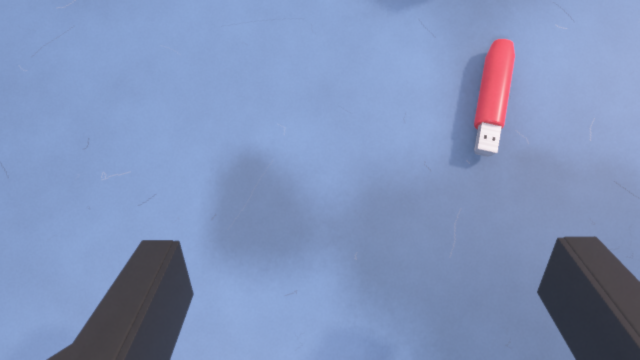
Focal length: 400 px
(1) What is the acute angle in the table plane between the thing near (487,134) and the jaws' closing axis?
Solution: 76°.
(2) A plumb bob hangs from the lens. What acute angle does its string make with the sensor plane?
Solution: 78°.
